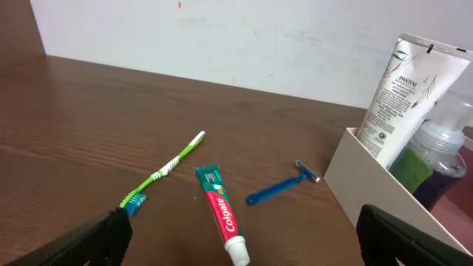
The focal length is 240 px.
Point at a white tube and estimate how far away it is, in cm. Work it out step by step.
Location: (427, 63)
Opposite edges: (383, 75), (429, 110)
Span in pixels = √((429 − 383)² + (110 − 75)²) = 58 px
Actual span ≈ 6.1 cm
Depth = focal length × actual span / span in pixels = 240 × 6.1 / 58 = 25.2 cm
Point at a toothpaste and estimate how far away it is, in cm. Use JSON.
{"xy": [208, 173], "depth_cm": 32.4}
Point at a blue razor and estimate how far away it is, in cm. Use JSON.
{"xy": [276, 188], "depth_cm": 32.6}
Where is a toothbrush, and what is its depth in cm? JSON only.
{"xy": [135, 199], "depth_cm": 27.8}
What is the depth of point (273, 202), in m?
0.314
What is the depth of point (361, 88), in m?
0.579
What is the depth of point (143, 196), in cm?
28.3
